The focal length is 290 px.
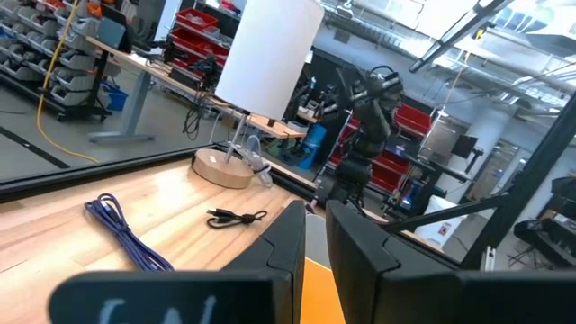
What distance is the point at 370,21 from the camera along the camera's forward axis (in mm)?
4516

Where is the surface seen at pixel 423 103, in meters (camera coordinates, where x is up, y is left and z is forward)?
(0.956, -2.094, 4.566)

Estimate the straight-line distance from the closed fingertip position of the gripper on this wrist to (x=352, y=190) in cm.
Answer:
66.8

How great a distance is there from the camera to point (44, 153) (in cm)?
195.1

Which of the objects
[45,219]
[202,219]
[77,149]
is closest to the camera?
[45,219]

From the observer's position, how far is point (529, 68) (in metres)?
3.819

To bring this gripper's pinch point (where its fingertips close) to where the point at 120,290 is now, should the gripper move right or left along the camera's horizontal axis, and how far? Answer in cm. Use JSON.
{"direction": "left", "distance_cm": 3.1}

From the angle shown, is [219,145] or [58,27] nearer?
[219,145]

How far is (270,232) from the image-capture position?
0.255ft

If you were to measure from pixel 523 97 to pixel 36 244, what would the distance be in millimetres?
5463

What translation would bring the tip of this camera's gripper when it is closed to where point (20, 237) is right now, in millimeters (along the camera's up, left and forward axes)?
(-55, 286, 185)

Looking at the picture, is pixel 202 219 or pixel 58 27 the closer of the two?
pixel 202 219

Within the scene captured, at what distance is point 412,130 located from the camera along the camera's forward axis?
4.365 m

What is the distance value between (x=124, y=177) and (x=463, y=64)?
16.747ft

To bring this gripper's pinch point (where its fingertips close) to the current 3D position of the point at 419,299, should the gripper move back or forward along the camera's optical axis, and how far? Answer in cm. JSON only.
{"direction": "back", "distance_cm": 6.4}

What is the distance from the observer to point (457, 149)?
12.634 ft

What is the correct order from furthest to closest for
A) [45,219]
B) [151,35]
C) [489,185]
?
[151,35] > [489,185] > [45,219]

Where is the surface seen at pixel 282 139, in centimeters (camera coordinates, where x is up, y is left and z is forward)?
(18.8, 6.2, 221.7)

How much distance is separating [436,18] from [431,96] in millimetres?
1181

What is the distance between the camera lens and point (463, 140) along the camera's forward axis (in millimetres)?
3799

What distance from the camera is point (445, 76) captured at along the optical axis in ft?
14.812

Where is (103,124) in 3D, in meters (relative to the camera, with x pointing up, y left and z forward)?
(0.392, 1.833, 2.828)

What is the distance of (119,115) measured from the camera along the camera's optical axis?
3.238 metres

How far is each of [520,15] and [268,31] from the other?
13.351 feet

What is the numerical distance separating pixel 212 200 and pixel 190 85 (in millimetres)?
1926

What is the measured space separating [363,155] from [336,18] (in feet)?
15.268

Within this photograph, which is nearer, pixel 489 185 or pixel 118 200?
pixel 118 200
